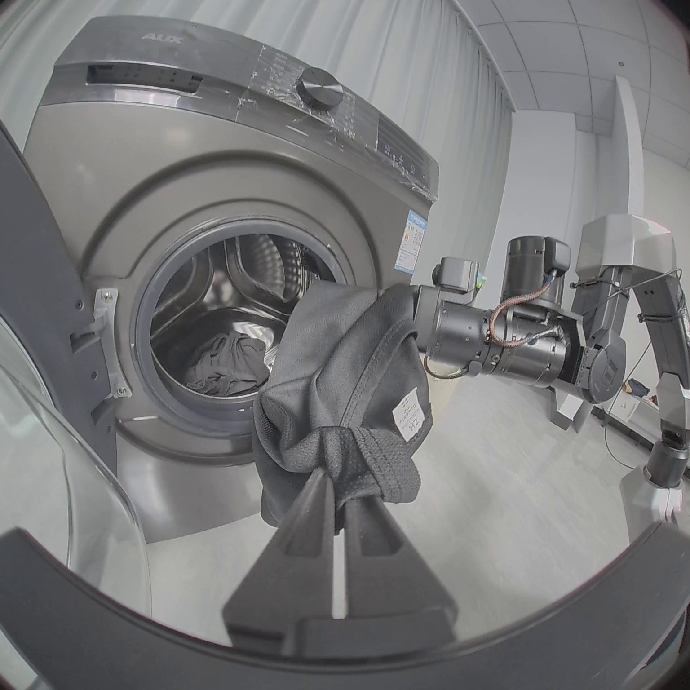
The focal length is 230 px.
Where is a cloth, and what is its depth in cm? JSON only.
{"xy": [227, 365], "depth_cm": 46.0}
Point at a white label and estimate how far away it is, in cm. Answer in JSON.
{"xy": [416, 226], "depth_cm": 40.7}
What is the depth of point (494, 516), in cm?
57.8
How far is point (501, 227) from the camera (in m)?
1.877
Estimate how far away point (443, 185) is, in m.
1.179
